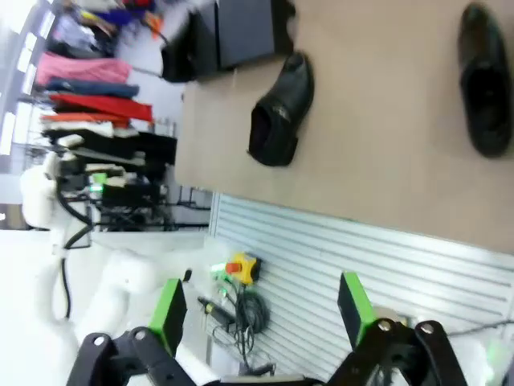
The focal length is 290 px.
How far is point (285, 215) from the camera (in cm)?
84.1
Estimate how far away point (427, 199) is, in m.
0.420
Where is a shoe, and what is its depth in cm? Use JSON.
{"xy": [279, 112], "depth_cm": 56.9}
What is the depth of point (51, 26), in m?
4.207
